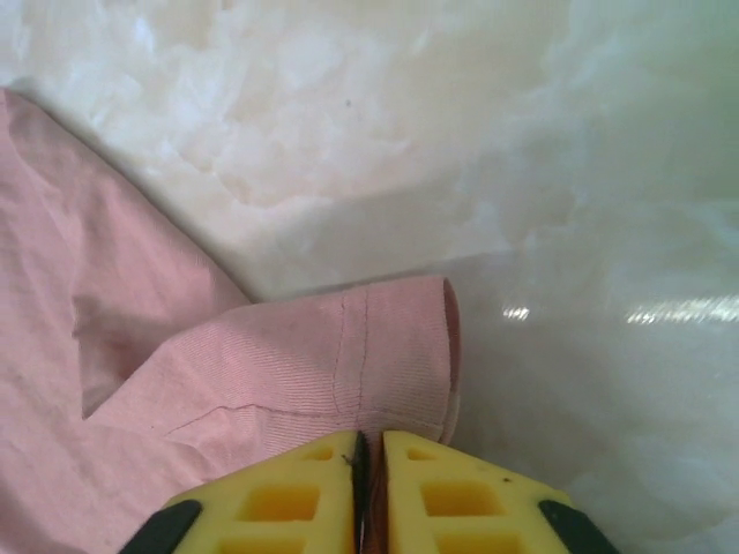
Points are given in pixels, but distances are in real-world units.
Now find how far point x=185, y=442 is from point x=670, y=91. It's about 20.5cm.
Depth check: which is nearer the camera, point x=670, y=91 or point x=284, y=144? The nearer one is point x=670, y=91.
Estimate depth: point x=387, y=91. The camera is 15.5cm from point x=387, y=91.
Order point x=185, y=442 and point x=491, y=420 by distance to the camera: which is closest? Point x=491, y=420 is in front.
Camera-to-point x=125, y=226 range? Roughly 19.8cm from the viewpoint.
